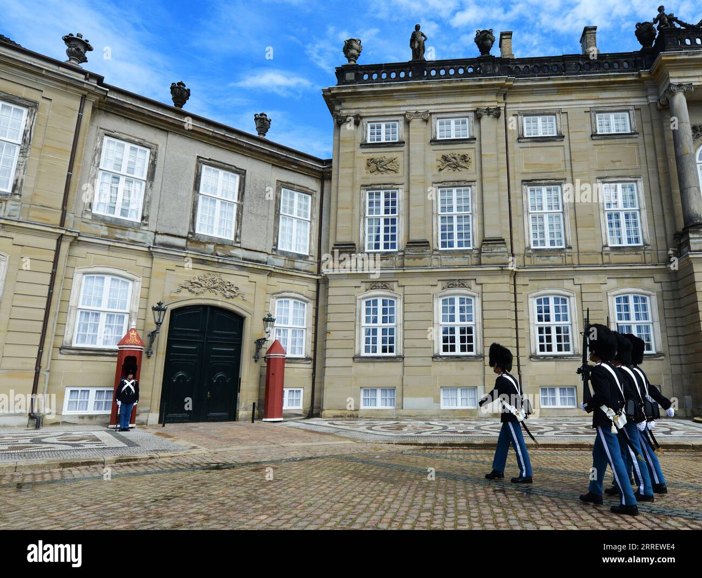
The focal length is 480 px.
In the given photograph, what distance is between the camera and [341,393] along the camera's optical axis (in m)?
19.7

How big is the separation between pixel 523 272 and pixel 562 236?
7.84 ft

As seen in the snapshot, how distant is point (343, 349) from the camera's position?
20.1 m

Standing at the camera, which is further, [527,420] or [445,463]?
[527,420]

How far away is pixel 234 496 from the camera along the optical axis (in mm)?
6355

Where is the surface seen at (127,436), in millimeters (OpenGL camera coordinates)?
(-5937, -3910, -12781)

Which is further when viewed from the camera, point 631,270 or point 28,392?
point 631,270

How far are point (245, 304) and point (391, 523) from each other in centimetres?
1505

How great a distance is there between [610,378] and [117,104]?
18.1 meters

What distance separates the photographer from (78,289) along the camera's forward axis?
15.9 m

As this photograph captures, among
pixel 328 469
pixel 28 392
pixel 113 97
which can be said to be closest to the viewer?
pixel 328 469

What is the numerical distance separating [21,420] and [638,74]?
26598mm

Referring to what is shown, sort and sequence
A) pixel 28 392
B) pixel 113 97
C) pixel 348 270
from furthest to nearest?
pixel 348 270
pixel 113 97
pixel 28 392

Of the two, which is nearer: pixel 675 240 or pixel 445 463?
pixel 445 463

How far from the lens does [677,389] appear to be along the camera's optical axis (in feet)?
60.8

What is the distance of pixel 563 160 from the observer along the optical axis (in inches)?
828

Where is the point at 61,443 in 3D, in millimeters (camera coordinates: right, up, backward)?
(-6642, -3541, -11047)

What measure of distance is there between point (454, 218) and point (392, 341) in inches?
237

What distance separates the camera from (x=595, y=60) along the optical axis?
2158cm

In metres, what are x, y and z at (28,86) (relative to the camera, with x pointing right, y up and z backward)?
(-10.54, 6.63, -15.77)

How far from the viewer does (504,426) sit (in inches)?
300

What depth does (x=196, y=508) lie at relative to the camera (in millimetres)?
5668

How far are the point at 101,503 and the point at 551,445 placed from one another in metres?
9.40
